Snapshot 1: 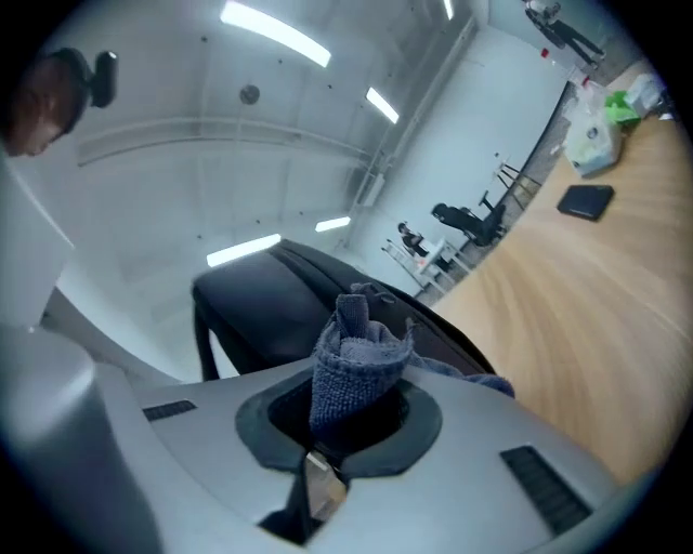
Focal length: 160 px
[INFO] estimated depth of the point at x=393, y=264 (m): 4.98
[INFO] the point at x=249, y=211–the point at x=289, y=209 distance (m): 0.89
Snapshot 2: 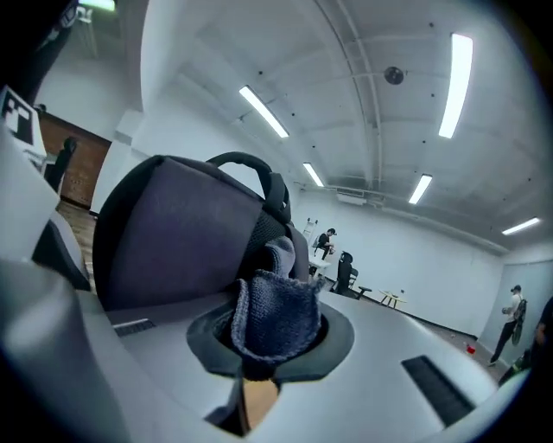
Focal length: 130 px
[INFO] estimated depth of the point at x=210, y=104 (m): 2.23
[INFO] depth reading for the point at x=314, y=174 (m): 3.32
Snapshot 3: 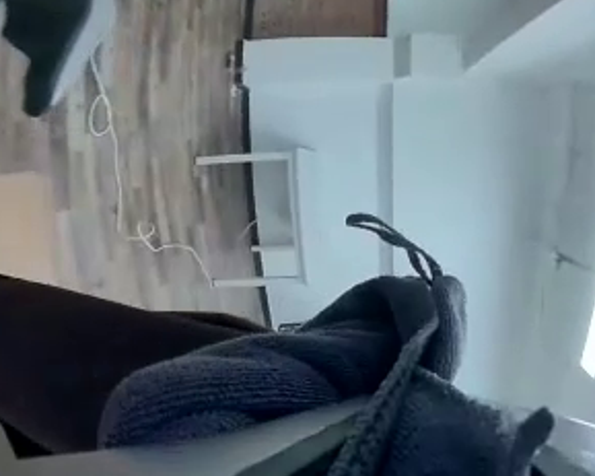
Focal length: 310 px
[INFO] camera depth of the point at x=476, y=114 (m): 2.51
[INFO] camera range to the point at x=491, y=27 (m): 1.69
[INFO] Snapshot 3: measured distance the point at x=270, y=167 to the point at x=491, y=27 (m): 2.35
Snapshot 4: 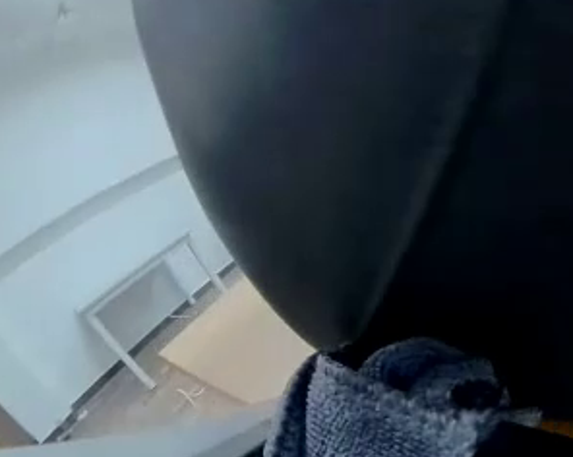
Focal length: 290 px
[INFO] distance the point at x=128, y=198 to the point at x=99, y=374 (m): 1.72
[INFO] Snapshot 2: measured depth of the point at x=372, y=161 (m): 2.66
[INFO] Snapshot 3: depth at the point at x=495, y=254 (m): 2.80
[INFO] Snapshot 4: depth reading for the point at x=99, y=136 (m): 2.76
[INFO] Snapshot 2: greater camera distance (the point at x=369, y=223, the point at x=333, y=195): point at x=333, y=195
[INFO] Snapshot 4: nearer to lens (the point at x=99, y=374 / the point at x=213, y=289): point at x=99, y=374
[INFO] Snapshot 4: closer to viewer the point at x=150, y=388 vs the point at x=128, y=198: point at x=150, y=388
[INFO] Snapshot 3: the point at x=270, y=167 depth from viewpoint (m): 3.24
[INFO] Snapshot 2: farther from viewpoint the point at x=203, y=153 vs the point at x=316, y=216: point at x=316, y=216
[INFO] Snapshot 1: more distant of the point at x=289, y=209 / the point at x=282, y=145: point at x=289, y=209
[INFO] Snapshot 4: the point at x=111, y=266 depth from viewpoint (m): 2.73
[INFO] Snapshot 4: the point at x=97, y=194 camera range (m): 2.72
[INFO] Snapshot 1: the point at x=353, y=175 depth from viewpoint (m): 3.92
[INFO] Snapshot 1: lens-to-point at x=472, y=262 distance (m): 2.56
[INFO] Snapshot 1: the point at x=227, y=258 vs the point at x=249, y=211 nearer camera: point at x=227, y=258
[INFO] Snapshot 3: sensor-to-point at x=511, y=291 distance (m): 2.84
